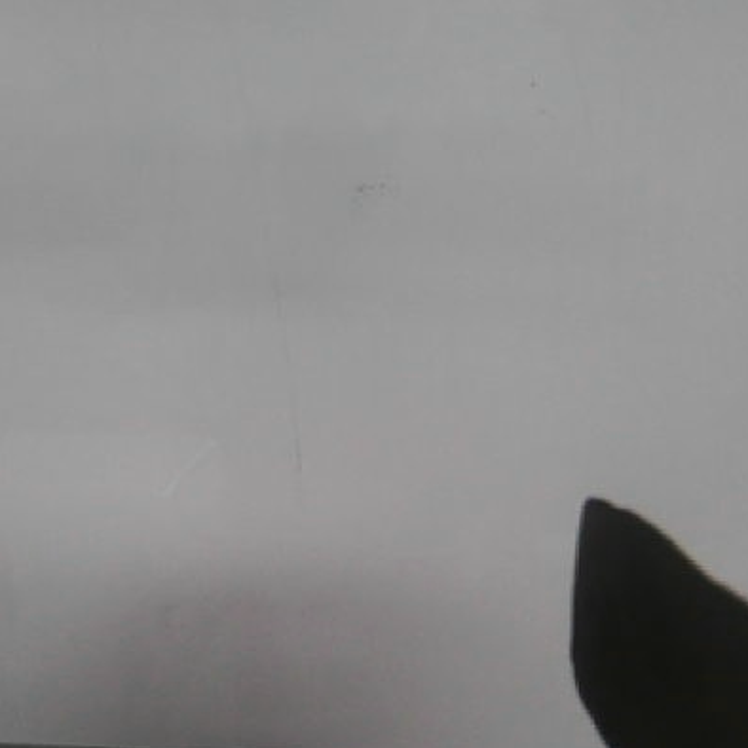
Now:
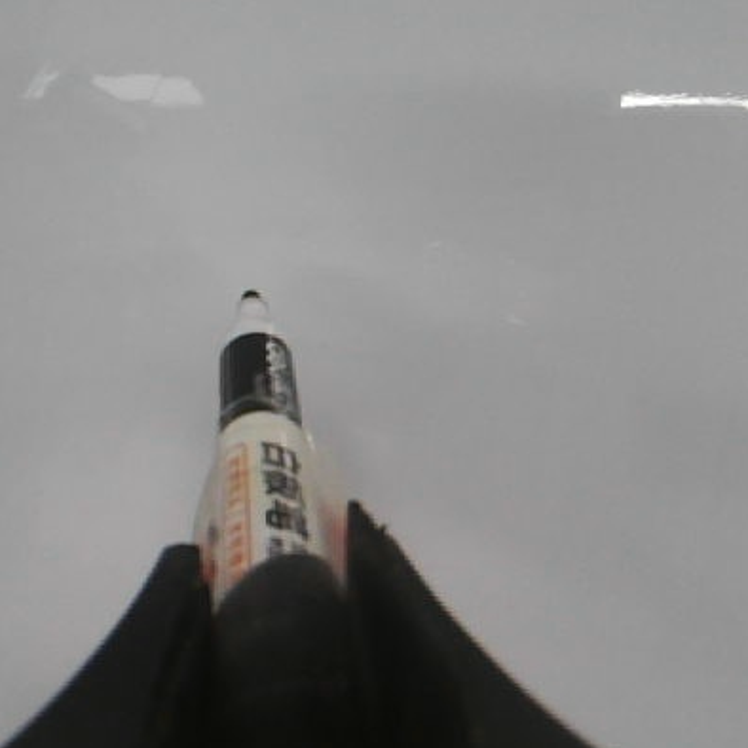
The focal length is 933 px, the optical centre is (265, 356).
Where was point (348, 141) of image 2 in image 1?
out of view
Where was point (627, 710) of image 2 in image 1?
[84, 284]
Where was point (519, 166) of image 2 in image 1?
out of view
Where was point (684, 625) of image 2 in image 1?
[108, 197]
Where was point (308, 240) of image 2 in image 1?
out of view
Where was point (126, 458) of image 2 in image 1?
out of view
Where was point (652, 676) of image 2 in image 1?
[95, 249]
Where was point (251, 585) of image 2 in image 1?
on the gripper
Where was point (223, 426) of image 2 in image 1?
out of view
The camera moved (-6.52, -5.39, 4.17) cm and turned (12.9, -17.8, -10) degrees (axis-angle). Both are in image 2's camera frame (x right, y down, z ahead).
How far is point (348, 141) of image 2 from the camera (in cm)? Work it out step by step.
Same point in image 1: out of view, so can't triangulate
Estimated depth ≈ 25.7 cm
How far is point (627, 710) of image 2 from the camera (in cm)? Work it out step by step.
Same point in image 1: (84, 284)
Lens distortion: small
Without the rotation = (84, 284) rotated by (-12.9, 17.8, 10) degrees = (373, 491)
Parallax in x = 373 - 627 = -254 px
Pixels from centre = 373 - 265 = 108 px
Depth = (focal length · move right - pixels from centre · move ahead) / parallax = (933 · (-6.52) - 108 · 4.17) / (-254) = (-6083.16 - 450.36) / (-254) = -6533.52 / (-254) = 25.7 cm
